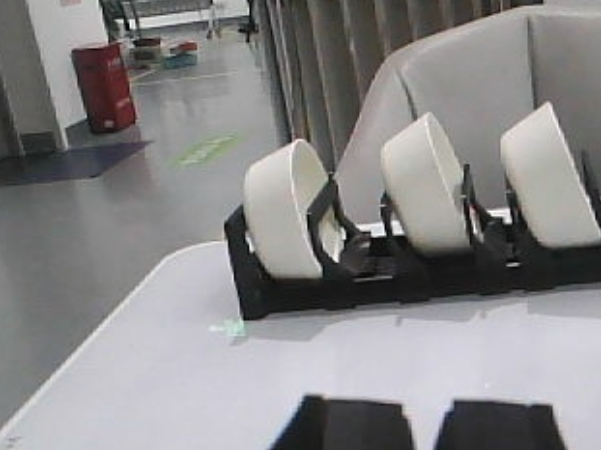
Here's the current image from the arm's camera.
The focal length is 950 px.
Could you estimate how far the spot at pixel (325, 375) is from the camera? No need to be exact. Use a full sentence. Answer: The distance from the camera to the spot at pixel (325, 375) is 24in.
Please report the distance between the lens and the spot at pixel (257, 221). No need to be exact. Use a full sentence. Answer: The camera sees the spot at pixel (257, 221) at a depth of 28in.
Answer this for the image: the spot at pixel (472, 273) closer to the camera than the spot at pixel (223, 423)? Answer: No.
How far is the spot at pixel (596, 126) to the spot at pixel (447, 118)? No need to be exact. Use a full sentence. Answer: The direct distance between the spot at pixel (596, 126) and the spot at pixel (447, 118) works out to 6in.
The spot at pixel (447, 118) or the spot at pixel (480, 226): which one is nearer the camera? Use a full sentence. Answer: When the spot at pixel (447, 118) and the spot at pixel (480, 226) are compared by distance to the camera, the closer is the spot at pixel (480, 226).
Determine the distance from the spot at pixel (480, 226) to the spot at pixel (257, 221). No need to be exact. Use a full sentence. Answer: A string stretched from the spot at pixel (480, 226) to the spot at pixel (257, 221) would measure 7in.
Estimate how far from the lens the spot at pixel (596, 126) is. No need to be exact. Use a full sentence. Answer: The spot at pixel (596, 126) lies at roughly 40in from the camera.
Estimate, in the real 3D scene, the distance from the spot at pixel (223, 423) to the spot at pixel (472, 273). No need to be exact. Use a full sentence. Answer: The spot at pixel (223, 423) and the spot at pixel (472, 273) sit about 9in from each other.
